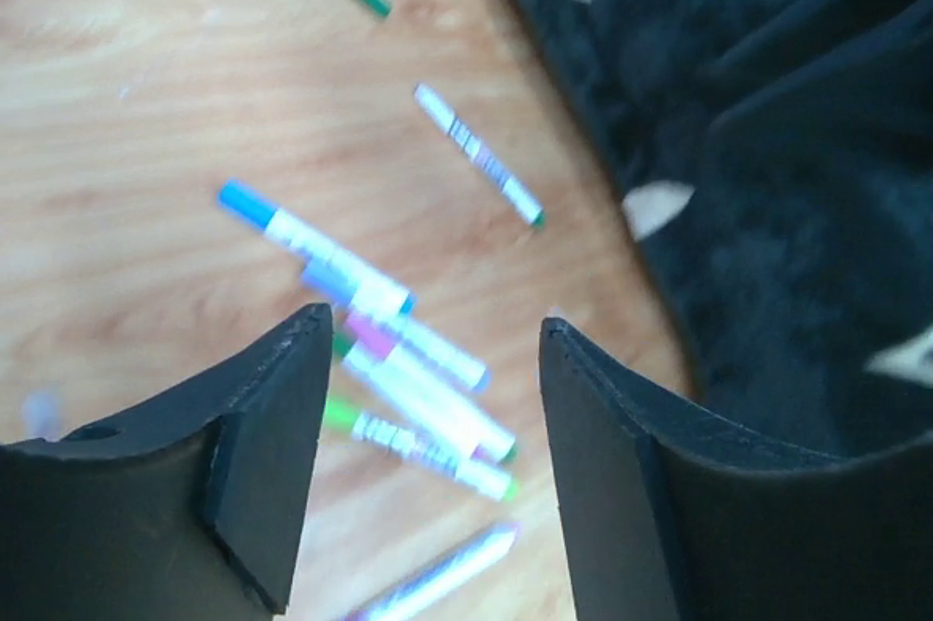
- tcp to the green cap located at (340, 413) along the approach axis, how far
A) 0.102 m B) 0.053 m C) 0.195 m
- B)
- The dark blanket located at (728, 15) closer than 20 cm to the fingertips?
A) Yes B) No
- B)
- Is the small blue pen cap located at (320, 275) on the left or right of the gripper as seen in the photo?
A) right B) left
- B)
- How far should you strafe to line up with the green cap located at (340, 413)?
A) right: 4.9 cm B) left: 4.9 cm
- B)
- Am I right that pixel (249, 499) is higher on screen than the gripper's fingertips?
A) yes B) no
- B)
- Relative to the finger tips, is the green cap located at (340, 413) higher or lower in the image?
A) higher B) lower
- B)
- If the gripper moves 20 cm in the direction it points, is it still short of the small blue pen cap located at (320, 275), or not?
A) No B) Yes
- A)
